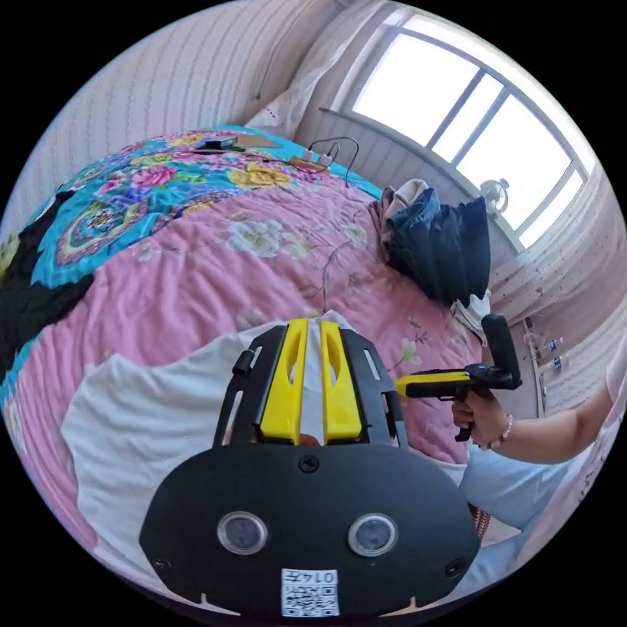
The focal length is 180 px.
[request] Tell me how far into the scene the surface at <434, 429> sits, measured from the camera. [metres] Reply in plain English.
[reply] From the viewpoint of this photo, the surface at <434, 429> is 0.278 m away.
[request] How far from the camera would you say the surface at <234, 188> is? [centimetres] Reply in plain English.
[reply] Looking through the camera, the surface at <234, 188> is about 42.3 cm away.
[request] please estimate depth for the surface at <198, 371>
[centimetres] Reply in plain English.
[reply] Looking through the camera, the surface at <198, 371> is about 20.1 cm away.
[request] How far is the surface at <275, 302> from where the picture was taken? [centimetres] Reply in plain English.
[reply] The surface at <275, 302> appears at a camera distance of 28.8 cm.
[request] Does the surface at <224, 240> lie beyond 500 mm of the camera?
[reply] No
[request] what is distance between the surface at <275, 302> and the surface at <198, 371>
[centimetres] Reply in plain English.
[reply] The distance from the surface at <275, 302> to the surface at <198, 371> is 15.4 cm.
